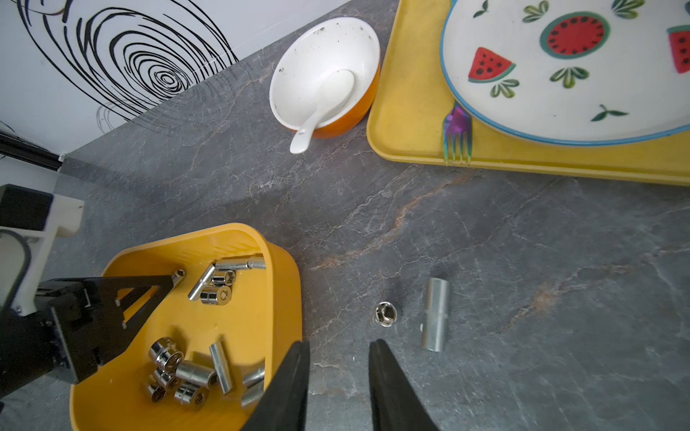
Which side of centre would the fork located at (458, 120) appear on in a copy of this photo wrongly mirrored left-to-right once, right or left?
Left
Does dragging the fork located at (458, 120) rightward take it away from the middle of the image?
Yes
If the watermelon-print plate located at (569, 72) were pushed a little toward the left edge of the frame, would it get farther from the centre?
No
